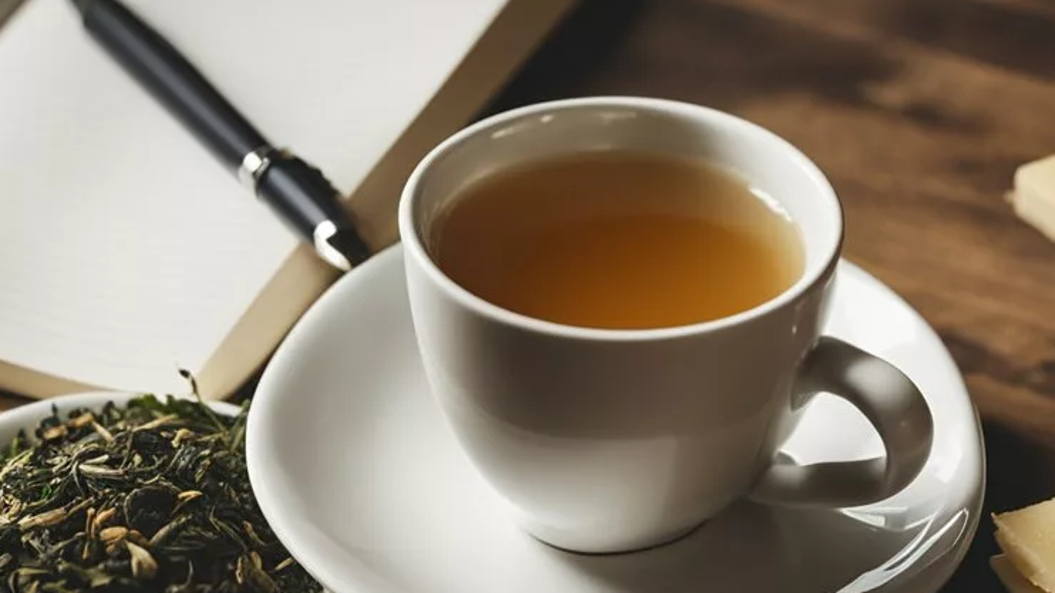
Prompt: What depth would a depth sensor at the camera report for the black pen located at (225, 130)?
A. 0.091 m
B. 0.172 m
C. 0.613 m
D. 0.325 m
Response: C.

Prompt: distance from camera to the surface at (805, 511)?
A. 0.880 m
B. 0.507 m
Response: B.

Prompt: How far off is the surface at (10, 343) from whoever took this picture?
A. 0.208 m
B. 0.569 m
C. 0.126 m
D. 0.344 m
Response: B.

